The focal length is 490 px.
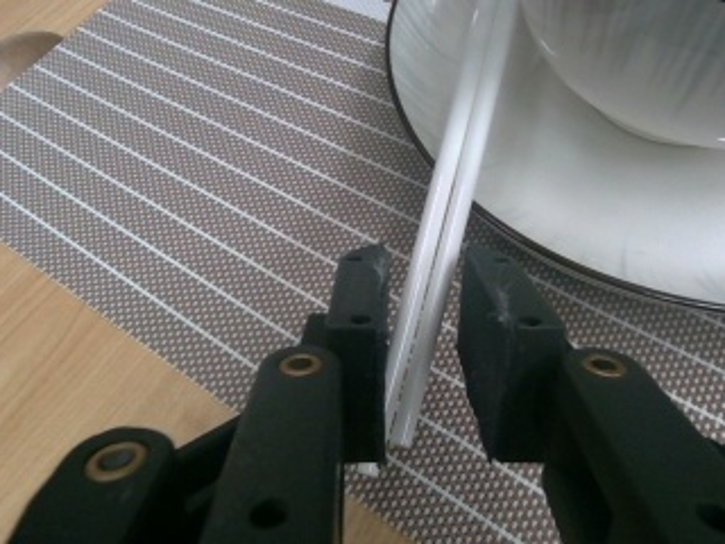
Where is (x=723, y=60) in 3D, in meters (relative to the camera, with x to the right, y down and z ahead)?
(0.069, -0.040, 0.091)

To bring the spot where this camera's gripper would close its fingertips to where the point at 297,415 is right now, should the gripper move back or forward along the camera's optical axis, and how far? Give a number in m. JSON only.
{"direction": "back", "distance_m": 0.052}

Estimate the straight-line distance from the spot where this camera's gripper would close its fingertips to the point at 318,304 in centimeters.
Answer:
4.1

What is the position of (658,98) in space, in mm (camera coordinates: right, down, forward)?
(66, -38, 106)

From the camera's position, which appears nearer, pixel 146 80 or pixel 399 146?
pixel 399 146

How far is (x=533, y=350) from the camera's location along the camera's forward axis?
2.88 inches

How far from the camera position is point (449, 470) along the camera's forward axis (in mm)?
121

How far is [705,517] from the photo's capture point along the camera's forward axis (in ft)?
0.152

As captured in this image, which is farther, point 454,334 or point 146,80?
point 146,80

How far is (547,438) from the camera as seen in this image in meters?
0.075

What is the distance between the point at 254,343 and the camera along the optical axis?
14.2 centimetres

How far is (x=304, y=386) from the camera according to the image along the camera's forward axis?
2.63 inches

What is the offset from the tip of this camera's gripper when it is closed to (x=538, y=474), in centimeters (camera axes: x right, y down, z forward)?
(2.9, 4.2, 0.5)

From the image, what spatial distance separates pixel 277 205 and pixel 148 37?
0.110 metres

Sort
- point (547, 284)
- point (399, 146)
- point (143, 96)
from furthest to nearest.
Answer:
point (143, 96) → point (399, 146) → point (547, 284)

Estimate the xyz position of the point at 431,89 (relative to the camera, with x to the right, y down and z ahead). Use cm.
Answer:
(2.1, -5.4, 14.6)

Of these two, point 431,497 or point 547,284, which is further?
point 547,284

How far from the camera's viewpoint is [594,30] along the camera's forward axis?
0.104 metres

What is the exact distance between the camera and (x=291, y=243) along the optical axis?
0.511ft

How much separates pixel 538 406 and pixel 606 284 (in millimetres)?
43

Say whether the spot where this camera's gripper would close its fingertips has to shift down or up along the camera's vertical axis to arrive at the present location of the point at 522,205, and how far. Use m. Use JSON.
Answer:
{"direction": "up", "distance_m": 0.027}

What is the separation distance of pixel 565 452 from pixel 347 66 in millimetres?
163

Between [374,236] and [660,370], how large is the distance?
0.087 m

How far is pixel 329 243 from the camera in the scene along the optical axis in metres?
0.154

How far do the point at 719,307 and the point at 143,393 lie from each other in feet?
0.471

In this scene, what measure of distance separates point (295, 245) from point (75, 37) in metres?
0.152

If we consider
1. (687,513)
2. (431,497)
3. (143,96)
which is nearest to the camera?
(687,513)
